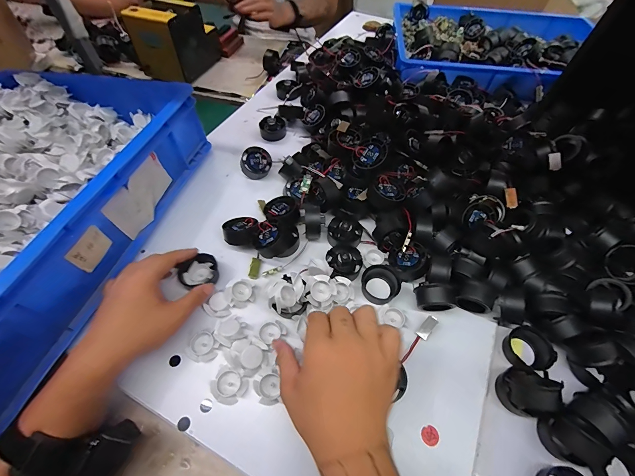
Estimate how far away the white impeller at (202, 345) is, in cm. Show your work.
Edge pixels: (189, 344), (219, 344)
Physical size ≈ 3.8 cm
Apparent size = 219 - 189 = 30 px
Focal length ≈ 300 px
Depth = focal length · physical size / apparent size = 300 · 3.8 / 30 = 38.0 cm
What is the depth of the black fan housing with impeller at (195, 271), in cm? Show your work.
Edge pixels: (176, 275), (217, 266)
Physical size ≈ 5.9 cm
Apparent size = √((217 - 176)² + (275 - 266)²) = 42 px
Depth = focal length · physical size / apparent size = 300 · 5.9 / 42 = 42.1 cm
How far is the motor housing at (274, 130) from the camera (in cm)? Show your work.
Edge pixels: (259, 128), (286, 128)
Physical size ≈ 5.7 cm
Apparent size = 286 - 259 = 27 px
Depth = focal length · physical size / apparent size = 300 · 5.7 / 27 = 63.3 cm
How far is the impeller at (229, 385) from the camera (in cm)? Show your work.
Edge pixels: (239, 372), (217, 401)
Physical size ≈ 4.3 cm
Apparent size = √((239 - 217)² + (401 - 372)²) = 36 px
Depth = focal length · physical size / apparent size = 300 · 4.3 / 36 = 35.8 cm
